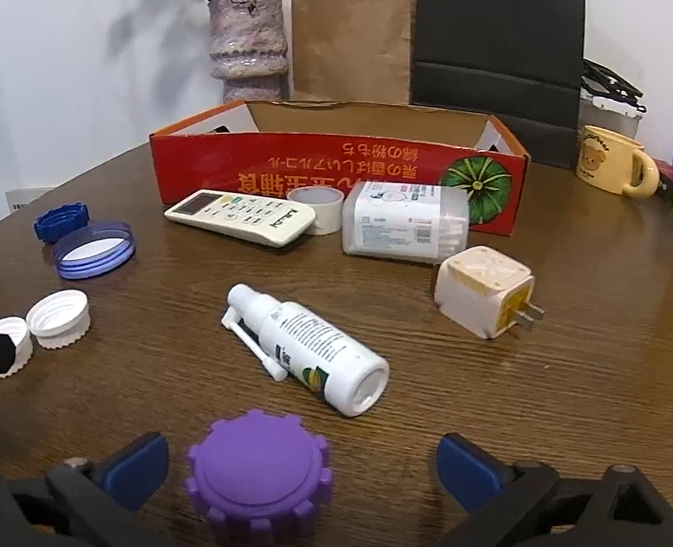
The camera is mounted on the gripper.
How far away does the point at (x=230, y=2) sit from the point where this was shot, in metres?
Approx. 0.594 m
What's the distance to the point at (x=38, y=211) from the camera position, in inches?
Approx. 16.7 in
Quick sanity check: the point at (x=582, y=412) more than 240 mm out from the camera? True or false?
False
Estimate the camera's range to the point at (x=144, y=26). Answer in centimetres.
Approx. 76.5 cm
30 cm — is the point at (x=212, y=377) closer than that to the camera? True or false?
True
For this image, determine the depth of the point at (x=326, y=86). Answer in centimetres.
Approx. 69.4 cm
